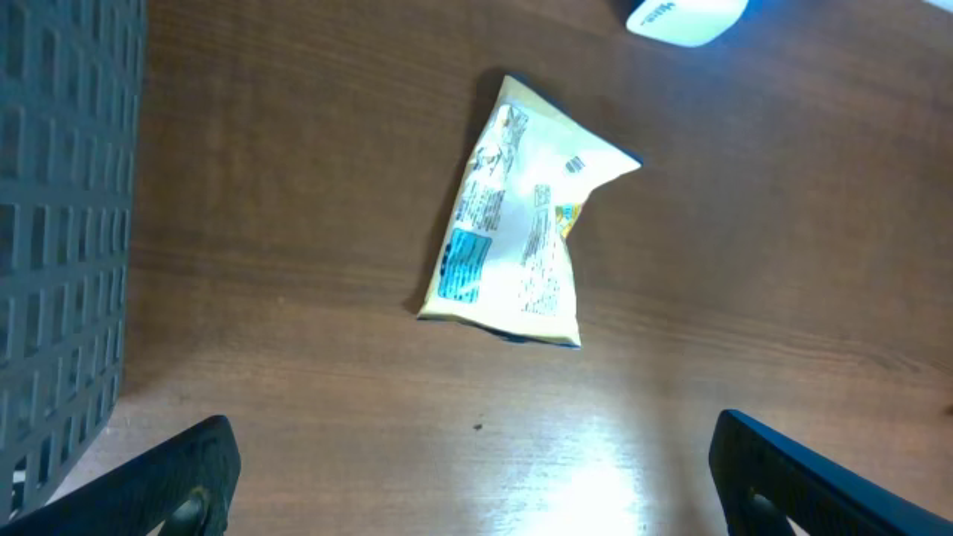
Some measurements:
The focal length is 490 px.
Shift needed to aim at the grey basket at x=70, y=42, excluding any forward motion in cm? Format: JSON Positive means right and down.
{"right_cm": -18.9, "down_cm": -6.9}
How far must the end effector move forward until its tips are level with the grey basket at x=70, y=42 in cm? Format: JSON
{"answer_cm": 17.5}
